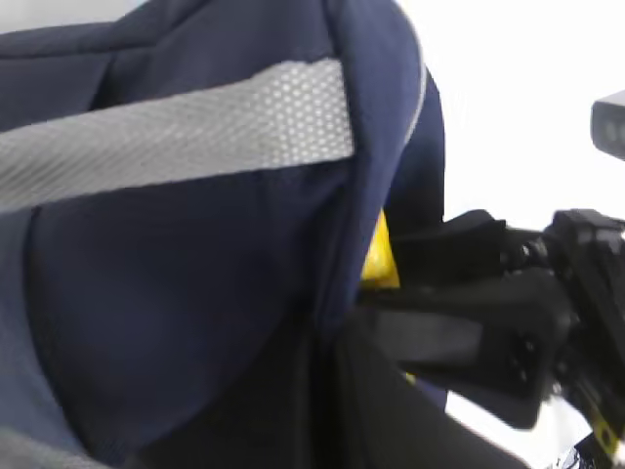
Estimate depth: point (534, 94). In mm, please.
roughly 520 mm
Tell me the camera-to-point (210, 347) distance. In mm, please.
roughly 132 mm
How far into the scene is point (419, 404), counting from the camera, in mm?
roughly 73 mm
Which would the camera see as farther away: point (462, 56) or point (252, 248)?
point (462, 56)
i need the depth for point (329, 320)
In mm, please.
roughly 102 mm
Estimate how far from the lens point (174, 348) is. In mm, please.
roughly 134 mm
